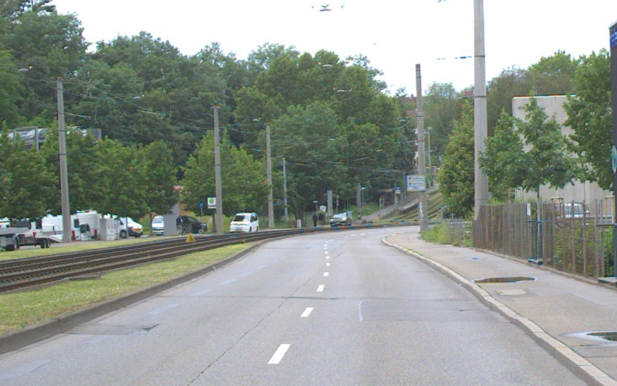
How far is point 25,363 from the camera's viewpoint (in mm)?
19532

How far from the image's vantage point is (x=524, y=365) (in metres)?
19.6

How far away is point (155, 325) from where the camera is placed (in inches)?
1030

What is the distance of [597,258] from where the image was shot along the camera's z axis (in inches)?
1680

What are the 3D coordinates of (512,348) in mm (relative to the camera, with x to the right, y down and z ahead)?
(2317, 1762, 21776)

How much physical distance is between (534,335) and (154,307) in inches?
321

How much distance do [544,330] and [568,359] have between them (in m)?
4.36

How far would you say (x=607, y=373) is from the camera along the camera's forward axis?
17755mm

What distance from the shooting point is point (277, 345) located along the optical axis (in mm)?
22411

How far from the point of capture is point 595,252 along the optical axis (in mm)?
42851

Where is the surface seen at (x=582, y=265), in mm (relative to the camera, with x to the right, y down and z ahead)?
(6115, 1601, 42562)

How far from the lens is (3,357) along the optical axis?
794 inches

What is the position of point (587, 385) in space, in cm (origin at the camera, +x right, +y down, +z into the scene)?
(257, 176, 1758)

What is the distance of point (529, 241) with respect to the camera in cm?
5587
